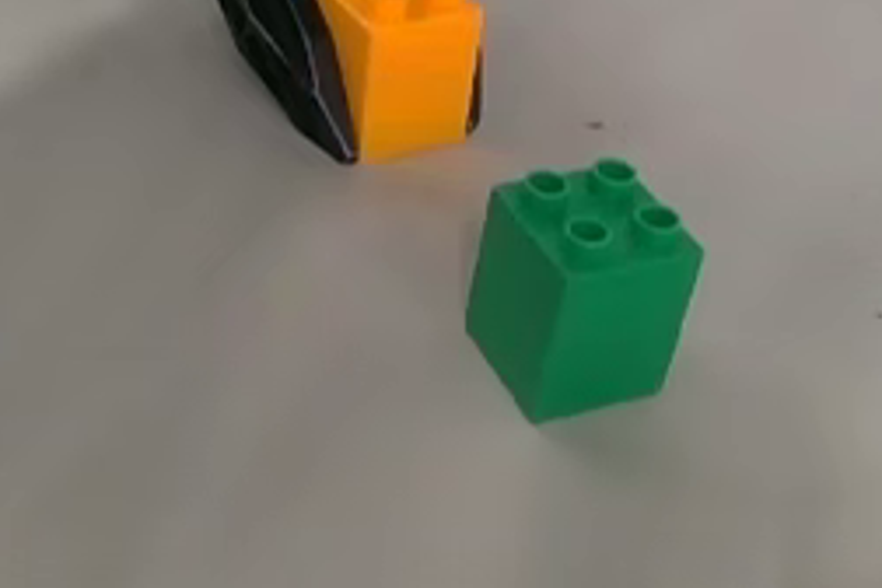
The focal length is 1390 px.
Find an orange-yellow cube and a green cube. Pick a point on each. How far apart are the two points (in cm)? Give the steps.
Orange-yellow cube: pixel (407, 19), depth ~ 33.2 cm
Green cube: pixel (586, 274), depth ~ 26.1 cm
Offset across the image ~ 6.8 cm
Depth offset = 33.2 - 26.1 = 7.1 cm
Distance = sqrt(offset across the image**2 + depth offset**2) = sqrt(6.8**2 + 7.1**2) = 9.8 cm
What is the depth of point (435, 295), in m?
0.323
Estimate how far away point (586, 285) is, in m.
0.262
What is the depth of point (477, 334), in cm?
29.9
